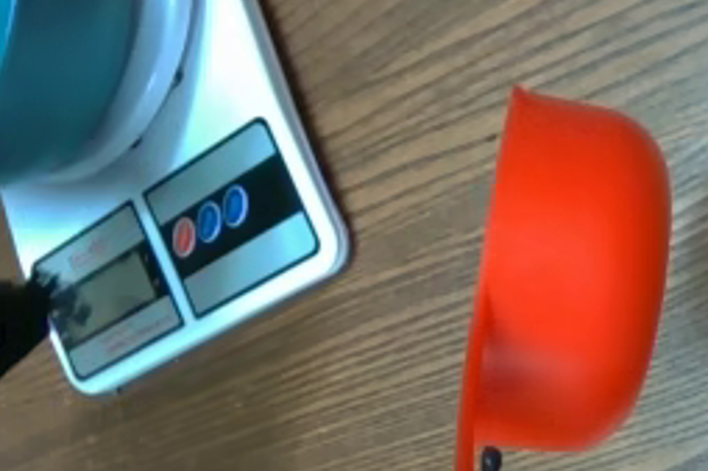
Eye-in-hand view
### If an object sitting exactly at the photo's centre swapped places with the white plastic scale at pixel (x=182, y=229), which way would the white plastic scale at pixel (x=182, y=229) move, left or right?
Right

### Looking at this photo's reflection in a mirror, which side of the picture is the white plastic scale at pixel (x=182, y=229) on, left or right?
Right

